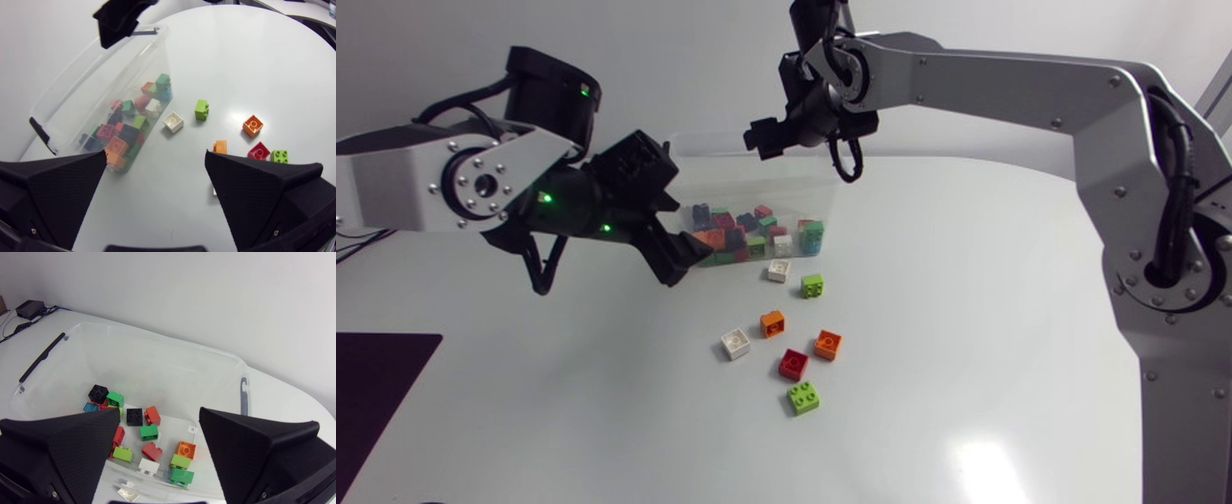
Straight-line distance, the container seen at (x=89, y=91) to the point at (x=195, y=114): 24.7 centimetres.
The container seen at (x=89, y=91) lies at roughly 33.1 centimetres from the camera.
Between the point at (x=123, y=129) and the point at (x=195, y=114), the one that comes first in depth is the point at (x=123, y=129).
As the crow flies, the point at (x=43, y=43) to the point at (x=177, y=53) is 46.8 centimetres.
The distance separating the point at (x=189, y=100) and the point at (x=59, y=68) is roughly 47.3 centimetres.
Straight-line distance, the point at (x=61, y=83) to the point at (x=123, y=129): 17.4 centimetres.
The point at (x=177, y=53) appears at a camera distance of 49.0 centimetres.
From where the picture was taken, the point at (x=59, y=68) is about 44.7 centimetres away.
